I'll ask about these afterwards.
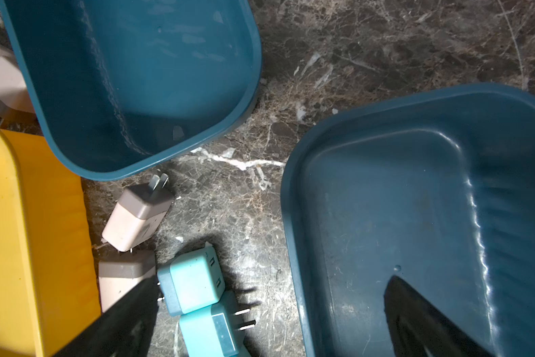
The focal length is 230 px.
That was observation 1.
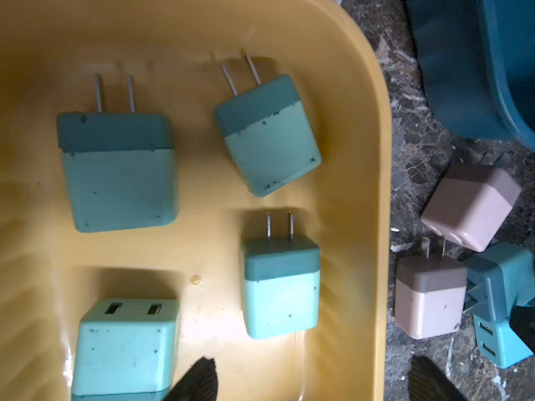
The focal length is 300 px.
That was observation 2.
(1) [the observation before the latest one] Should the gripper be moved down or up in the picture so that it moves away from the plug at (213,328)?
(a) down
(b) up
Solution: (b) up
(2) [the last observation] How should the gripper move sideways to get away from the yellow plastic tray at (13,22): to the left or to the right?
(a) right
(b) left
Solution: (a) right
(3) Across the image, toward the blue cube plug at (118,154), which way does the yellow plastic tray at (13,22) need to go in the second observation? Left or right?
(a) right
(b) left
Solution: (a) right
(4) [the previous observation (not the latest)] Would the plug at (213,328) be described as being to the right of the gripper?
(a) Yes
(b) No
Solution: (b) No
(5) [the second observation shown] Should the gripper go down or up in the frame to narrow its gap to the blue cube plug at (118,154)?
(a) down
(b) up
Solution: (b) up
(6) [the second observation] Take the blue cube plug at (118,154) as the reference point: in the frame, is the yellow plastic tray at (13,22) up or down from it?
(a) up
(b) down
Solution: (a) up
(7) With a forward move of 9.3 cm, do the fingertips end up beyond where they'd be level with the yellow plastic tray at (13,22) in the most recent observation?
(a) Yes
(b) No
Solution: (a) Yes
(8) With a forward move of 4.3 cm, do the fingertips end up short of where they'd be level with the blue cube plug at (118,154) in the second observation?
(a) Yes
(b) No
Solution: (a) Yes
